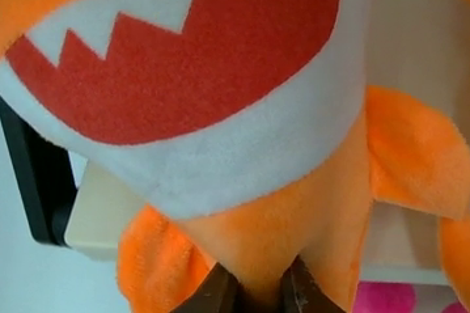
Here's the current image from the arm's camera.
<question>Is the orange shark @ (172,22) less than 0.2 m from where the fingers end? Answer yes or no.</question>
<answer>yes</answer>
